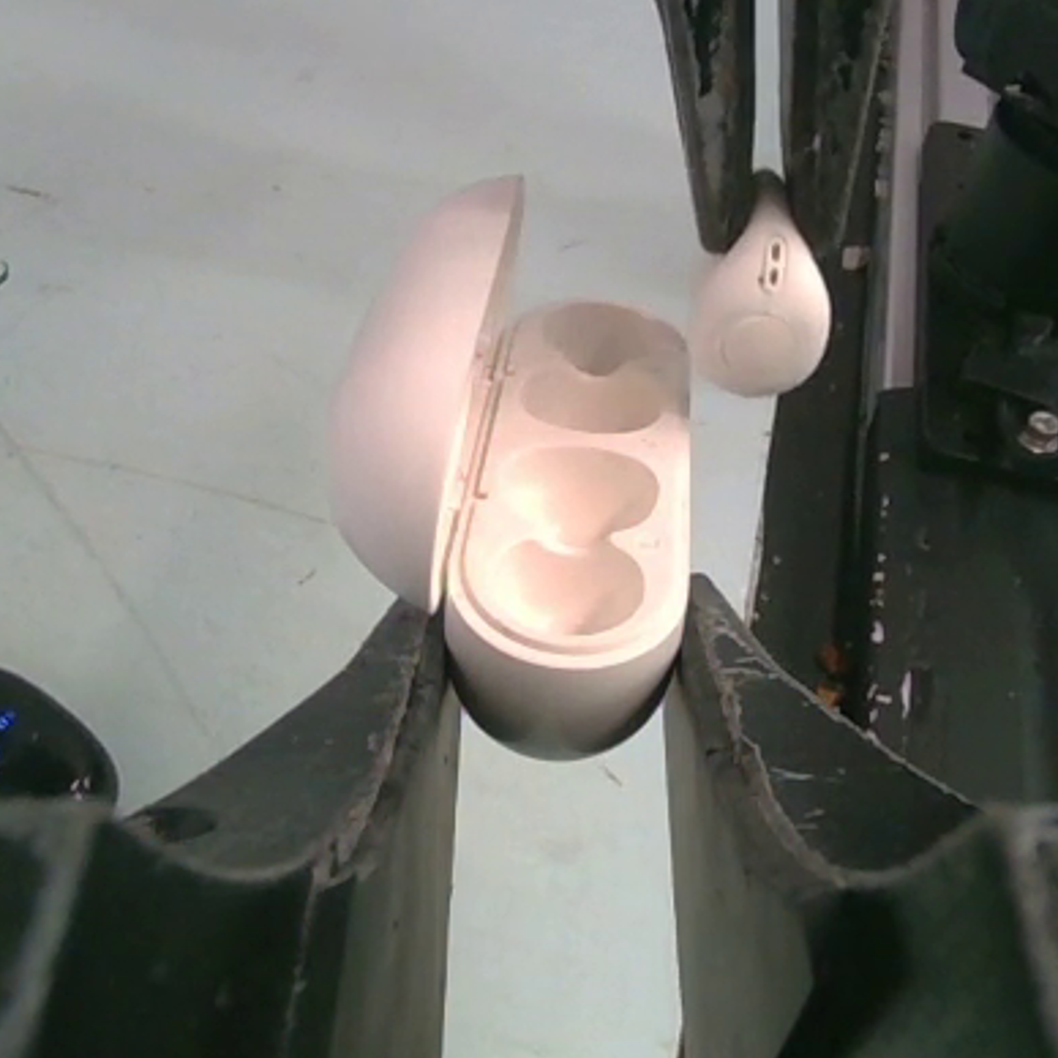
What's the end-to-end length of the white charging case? 2.5 in
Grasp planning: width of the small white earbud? 0.6 in
